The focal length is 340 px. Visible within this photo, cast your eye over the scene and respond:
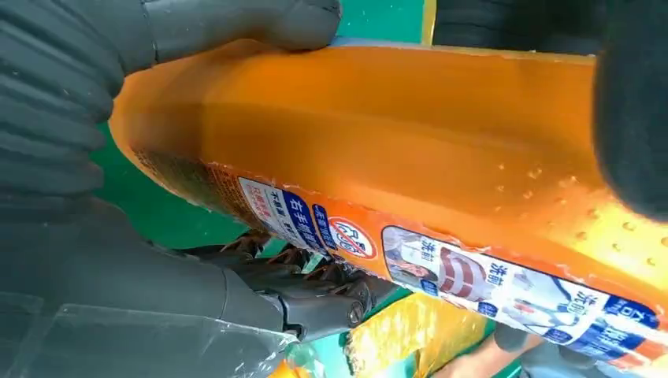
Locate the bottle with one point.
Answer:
[395,180]

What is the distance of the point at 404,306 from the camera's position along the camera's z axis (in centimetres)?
41.9

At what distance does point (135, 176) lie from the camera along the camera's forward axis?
221mm

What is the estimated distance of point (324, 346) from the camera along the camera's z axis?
1.260 ft

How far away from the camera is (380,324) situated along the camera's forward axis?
0.412 metres

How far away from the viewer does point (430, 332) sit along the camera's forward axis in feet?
1.557
